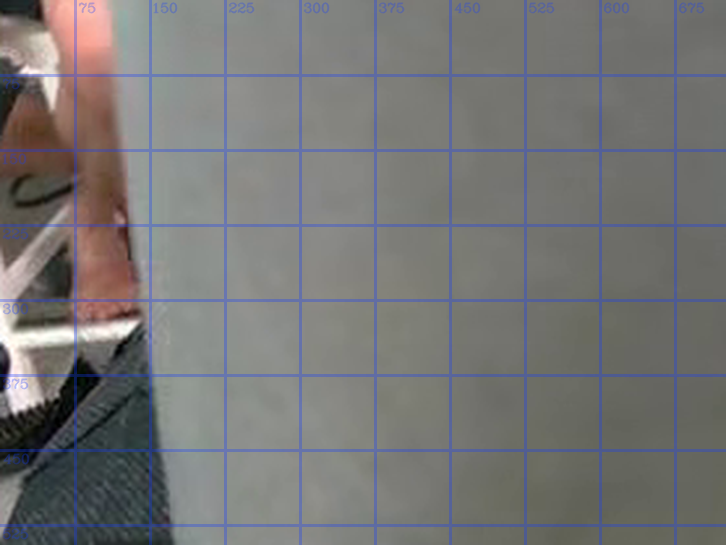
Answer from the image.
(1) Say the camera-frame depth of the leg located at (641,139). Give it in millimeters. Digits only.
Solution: 45
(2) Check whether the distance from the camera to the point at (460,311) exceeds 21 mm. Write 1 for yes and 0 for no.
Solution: 1
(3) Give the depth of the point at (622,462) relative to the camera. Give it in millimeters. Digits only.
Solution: 52
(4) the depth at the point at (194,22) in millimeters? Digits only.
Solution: 49
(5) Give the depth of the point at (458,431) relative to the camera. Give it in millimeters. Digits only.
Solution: 52
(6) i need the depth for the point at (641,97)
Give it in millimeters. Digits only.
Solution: 45
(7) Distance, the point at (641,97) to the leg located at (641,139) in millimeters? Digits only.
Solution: 2
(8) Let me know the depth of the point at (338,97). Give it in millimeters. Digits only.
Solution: 48
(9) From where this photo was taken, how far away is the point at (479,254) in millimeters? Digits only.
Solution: 48
